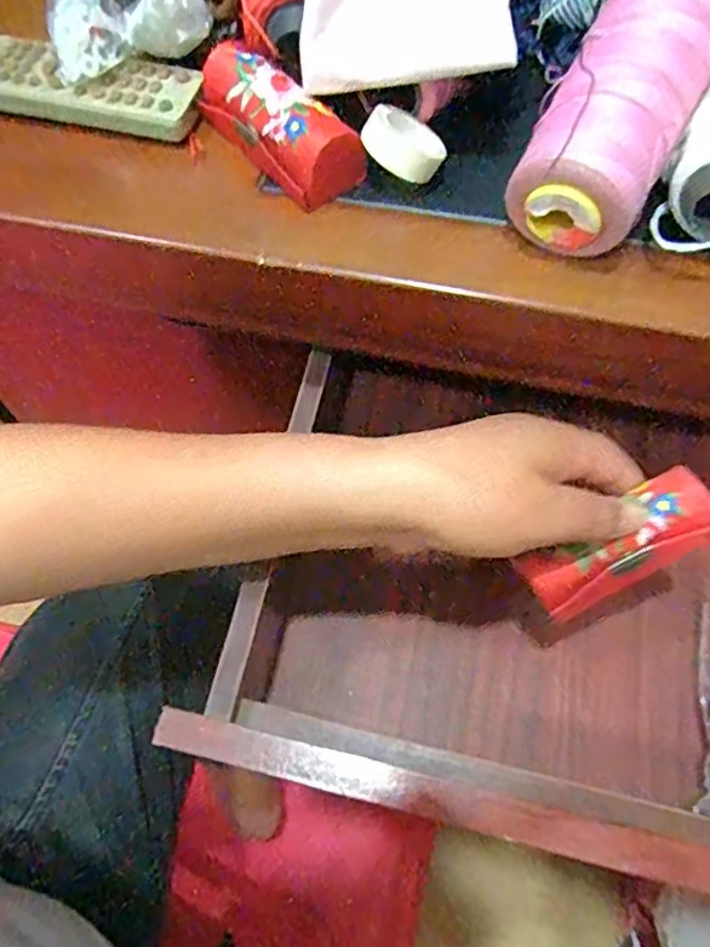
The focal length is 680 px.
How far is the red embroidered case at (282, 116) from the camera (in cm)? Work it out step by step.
Endpoints: (205, 60), (356, 187)
Physical span ≈ 8.8 cm
Span in pixels = √((356 - 205)² + (187 - 60)²) = 197 px
Distance = focal length · physical span / span in pixels = 680 · 8.8 / 197 = 30.4 cm
